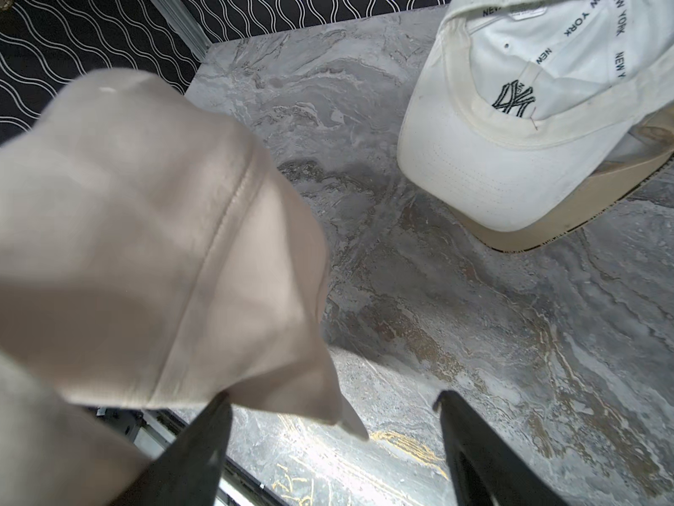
- In image terms, is the white New York cap left of the end effector?
- no
- What's the depth to the white New York cap? Reply in plain English.
- The white New York cap appears at a camera distance of 0.258 metres.
